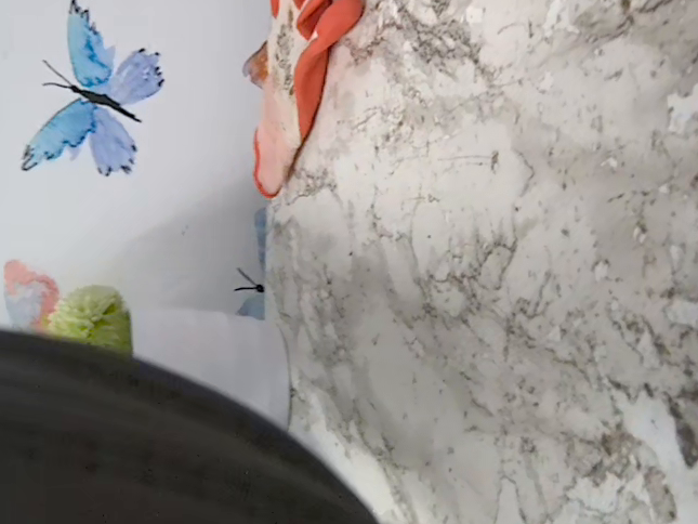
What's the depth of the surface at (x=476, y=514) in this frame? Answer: About 315mm.
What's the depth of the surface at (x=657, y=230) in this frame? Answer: About 208mm.
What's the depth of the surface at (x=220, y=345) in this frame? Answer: About 572mm.
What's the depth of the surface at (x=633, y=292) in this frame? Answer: About 219mm.
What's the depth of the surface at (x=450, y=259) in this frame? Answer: About 329mm.
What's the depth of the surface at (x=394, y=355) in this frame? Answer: About 393mm.
